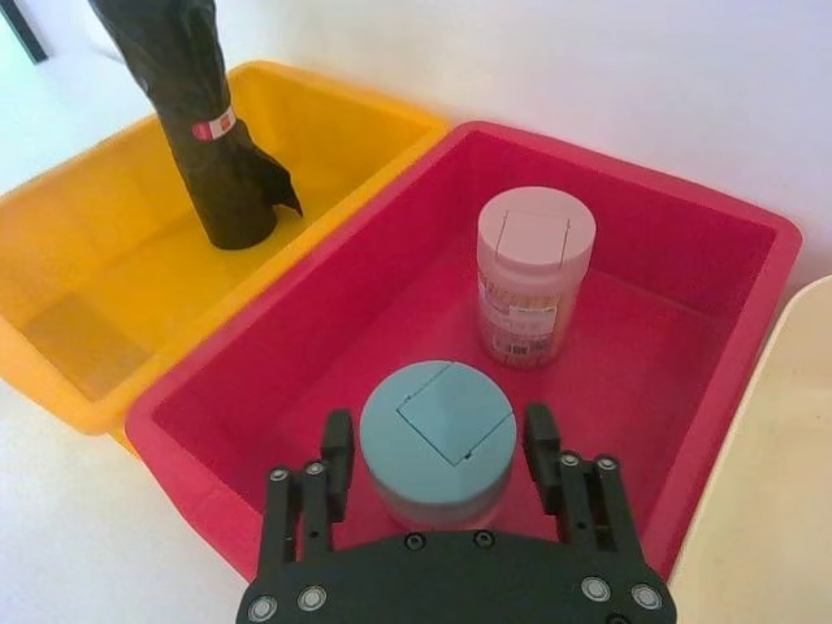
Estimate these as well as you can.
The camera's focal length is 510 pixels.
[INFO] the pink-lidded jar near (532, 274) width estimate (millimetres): 45
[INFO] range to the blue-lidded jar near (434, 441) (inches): 6.0
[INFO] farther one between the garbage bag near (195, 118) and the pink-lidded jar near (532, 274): garbage bag
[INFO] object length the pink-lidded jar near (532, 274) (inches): 3.5
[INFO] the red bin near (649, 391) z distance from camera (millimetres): 248
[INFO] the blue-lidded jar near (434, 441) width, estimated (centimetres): 4.7
